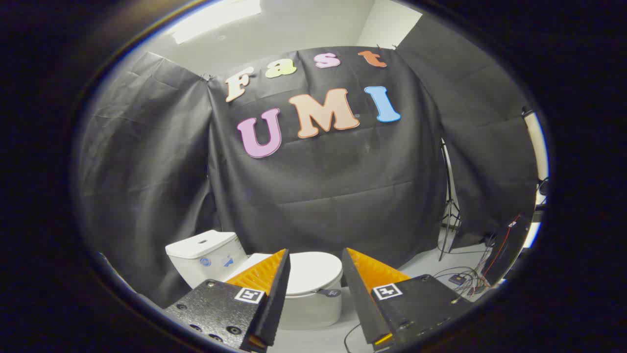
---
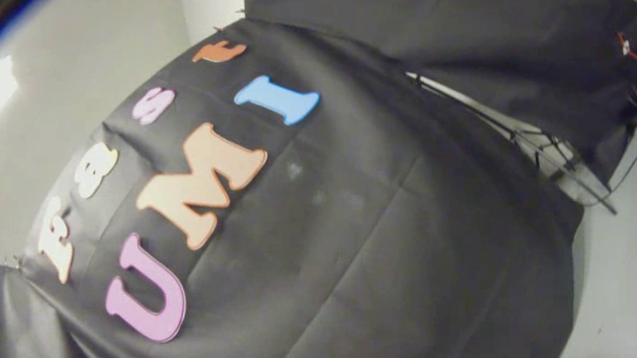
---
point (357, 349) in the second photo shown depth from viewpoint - 0.52 m
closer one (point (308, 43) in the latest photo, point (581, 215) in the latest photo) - point (581, 215) in the latest photo
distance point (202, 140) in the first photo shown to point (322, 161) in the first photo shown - 0.82 m
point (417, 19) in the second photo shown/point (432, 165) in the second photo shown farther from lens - point (417, 19) in the second photo shown
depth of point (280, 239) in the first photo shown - 0.79 m
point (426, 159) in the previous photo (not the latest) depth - 0.74 m
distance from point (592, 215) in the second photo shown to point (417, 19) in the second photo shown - 0.95 m
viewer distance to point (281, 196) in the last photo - 0.74 m
